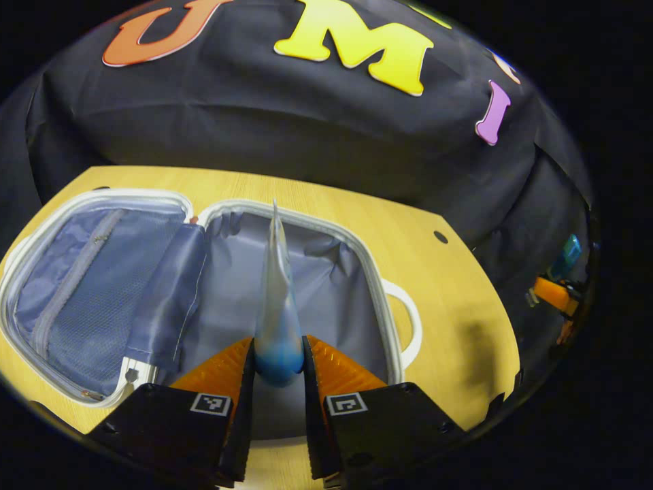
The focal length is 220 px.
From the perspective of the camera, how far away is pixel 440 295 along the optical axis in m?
0.350

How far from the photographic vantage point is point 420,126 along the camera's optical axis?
41.7 centimetres

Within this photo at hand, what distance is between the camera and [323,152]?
44.3 centimetres

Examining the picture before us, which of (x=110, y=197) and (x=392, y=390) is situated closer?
(x=392, y=390)

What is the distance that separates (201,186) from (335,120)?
1.037 ft

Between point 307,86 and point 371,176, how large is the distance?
0.292 meters

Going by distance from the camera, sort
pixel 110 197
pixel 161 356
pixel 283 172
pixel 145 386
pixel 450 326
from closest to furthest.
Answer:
pixel 145 386
pixel 161 356
pixel 110 197
pixel 450 326
pixel 283 172

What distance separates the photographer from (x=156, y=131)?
285mm

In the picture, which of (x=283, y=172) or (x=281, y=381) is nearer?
(x=281, y=381)

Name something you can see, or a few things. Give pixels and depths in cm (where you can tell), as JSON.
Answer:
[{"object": "open suitcase", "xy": [373, 286], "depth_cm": 23.2}, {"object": "wooden table", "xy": [462, 306], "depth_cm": 35.0}, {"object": "tube", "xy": [277, 306]}, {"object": "mesh pocket", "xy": [101, 293]}]

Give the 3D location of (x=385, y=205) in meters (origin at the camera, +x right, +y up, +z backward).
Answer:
(0.159, 0.115, -0.549)

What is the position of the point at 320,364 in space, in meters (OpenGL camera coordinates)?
(0.000, -0.074, -0.102)

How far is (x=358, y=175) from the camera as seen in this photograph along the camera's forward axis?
0.511 metres

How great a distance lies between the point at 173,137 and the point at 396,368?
22.22 inches

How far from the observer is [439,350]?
25.0cm

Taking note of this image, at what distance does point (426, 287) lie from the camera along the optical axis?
13.82 inches

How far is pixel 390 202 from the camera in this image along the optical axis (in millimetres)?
579

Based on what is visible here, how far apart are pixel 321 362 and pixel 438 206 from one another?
0.695m
